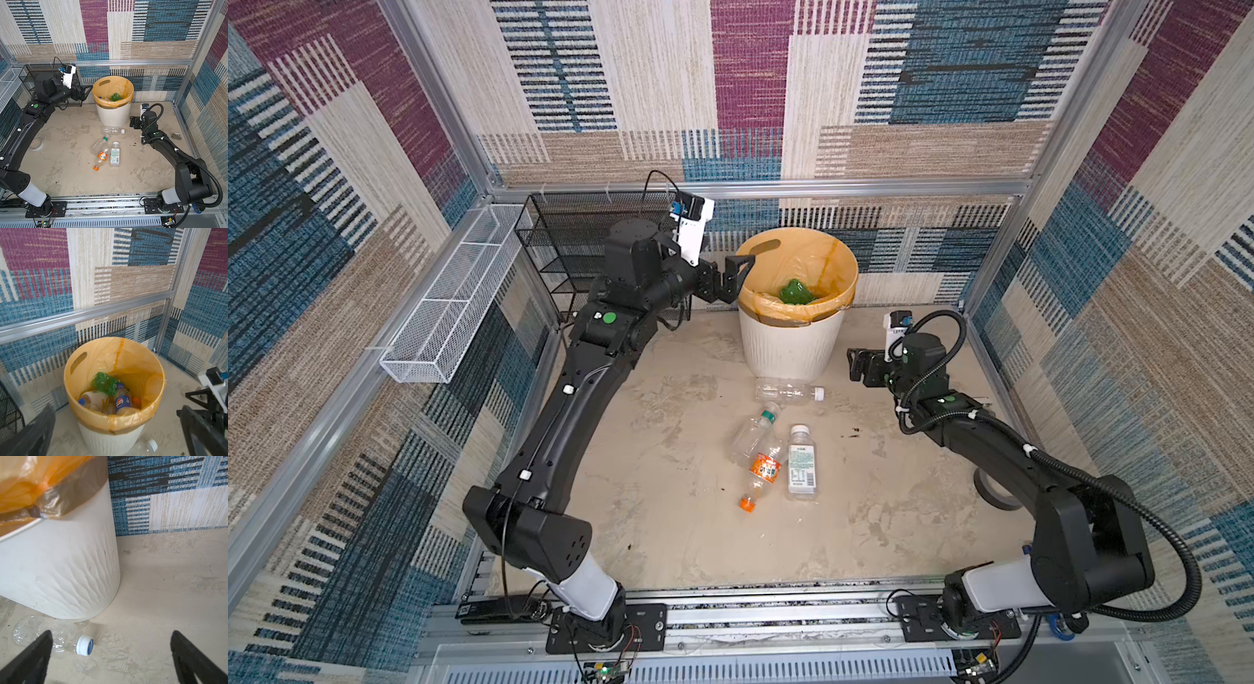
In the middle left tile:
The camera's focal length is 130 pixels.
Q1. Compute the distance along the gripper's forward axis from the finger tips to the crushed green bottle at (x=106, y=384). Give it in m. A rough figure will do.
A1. 0.29 m

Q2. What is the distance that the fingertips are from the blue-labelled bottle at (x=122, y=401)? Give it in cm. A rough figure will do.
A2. 33 cm

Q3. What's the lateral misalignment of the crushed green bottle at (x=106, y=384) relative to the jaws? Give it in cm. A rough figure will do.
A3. left 4 cm

